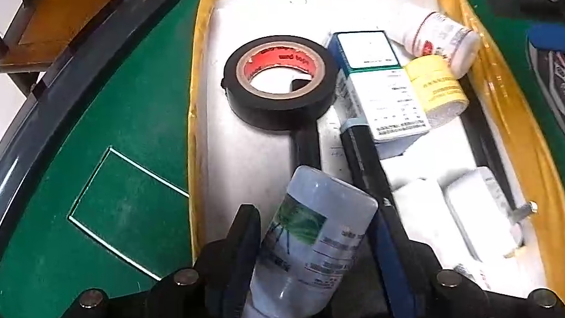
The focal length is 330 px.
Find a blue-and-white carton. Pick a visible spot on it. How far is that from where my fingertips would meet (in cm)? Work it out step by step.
Where the fingertips would meet: at (316, 213), depth ~ 13.1 cm
Blue-and-white carton: at (376, 84), depth ~ 16.8 cm
Ahead = object depth - fingertip depth = 16.8 - 13.1 = 3.7 cm
Right of the fingertips ~ 3.1 cm
Down from the fingertips ~ -5.6 cm
Distance = sqrt(ahead**2 + right**2 + down**2) = sqrt(3.7**2 + 3.1**2 + (-5.6)**2) = 7.4 cm
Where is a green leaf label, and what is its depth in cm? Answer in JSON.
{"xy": [308, 254], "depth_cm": 10.1}
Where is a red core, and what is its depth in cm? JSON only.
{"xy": [281, 79], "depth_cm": 19.4}
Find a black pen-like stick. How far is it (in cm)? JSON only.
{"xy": [365, 165], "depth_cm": 14.5}
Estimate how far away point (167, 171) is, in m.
0.157
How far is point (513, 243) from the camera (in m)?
0.145
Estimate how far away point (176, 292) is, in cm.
7.0
